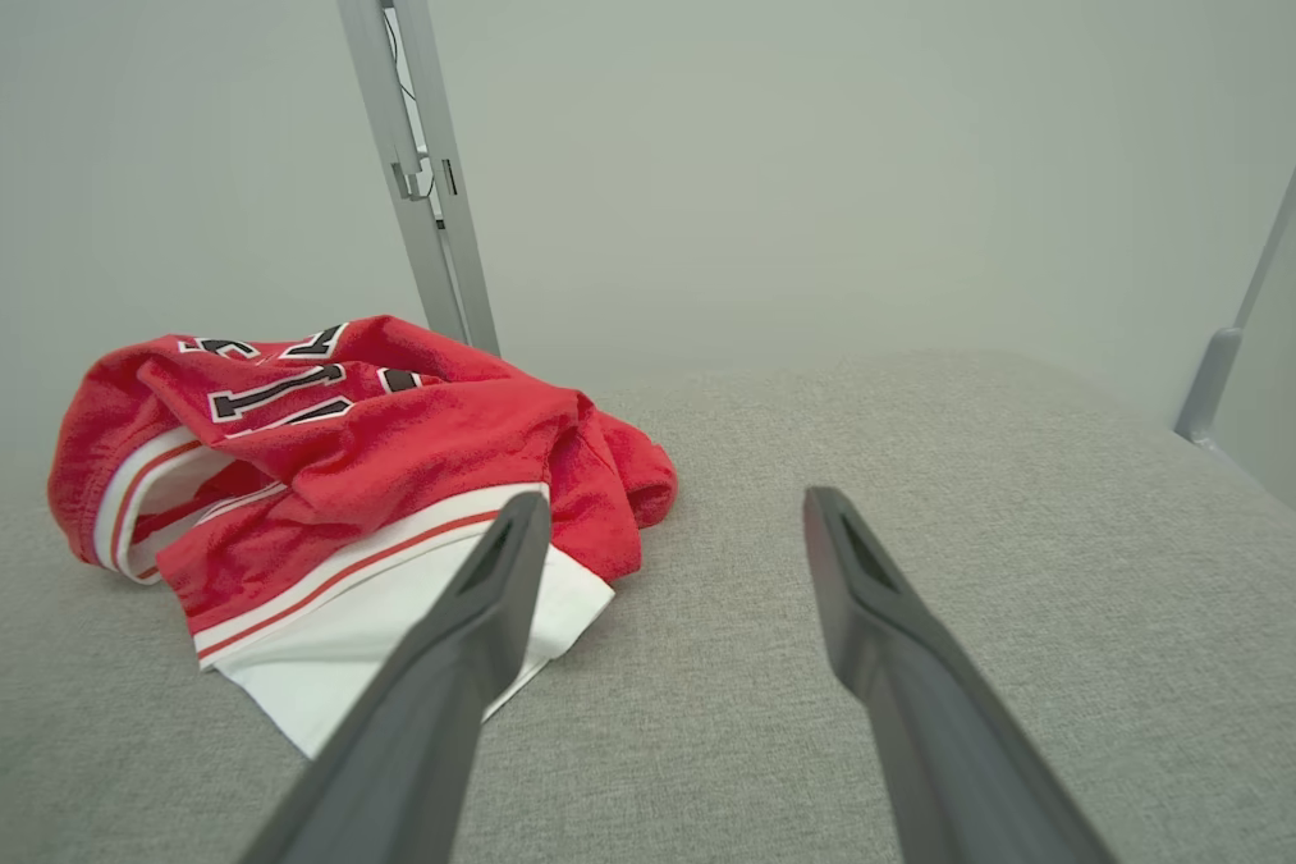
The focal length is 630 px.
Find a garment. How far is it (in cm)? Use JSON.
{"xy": [371, 434], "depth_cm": 26.6}
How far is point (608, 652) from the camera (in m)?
0.26
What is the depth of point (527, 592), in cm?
9.5
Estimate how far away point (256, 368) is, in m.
0.28
